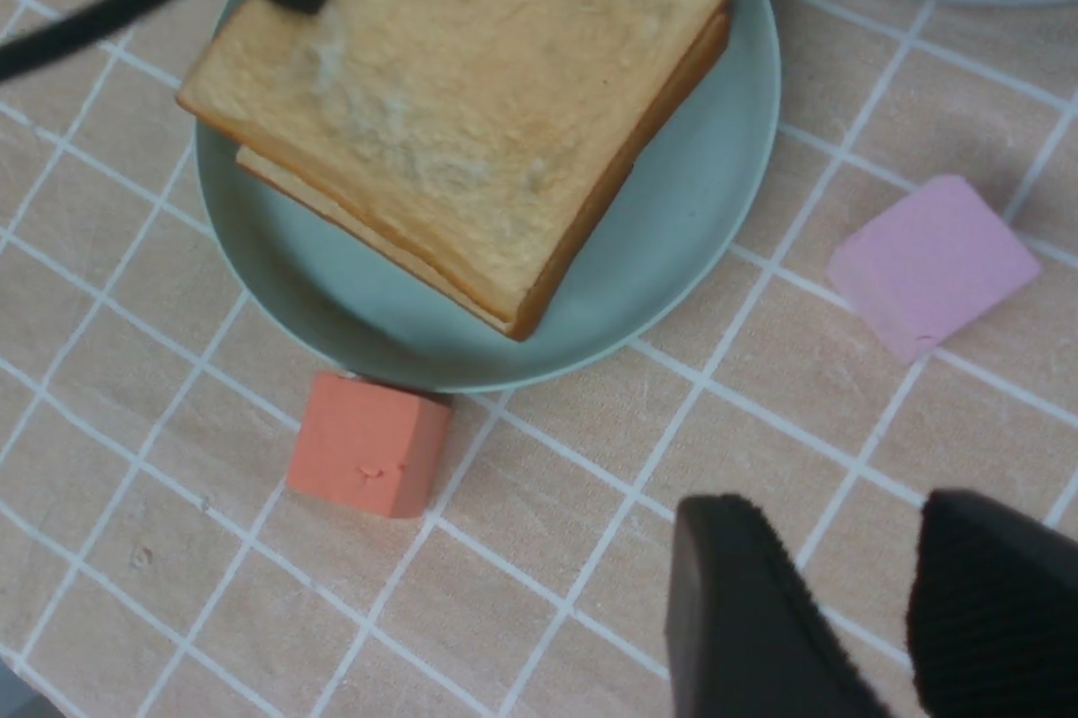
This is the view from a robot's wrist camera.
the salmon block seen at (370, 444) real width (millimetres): 43
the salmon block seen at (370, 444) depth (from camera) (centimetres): 30.0
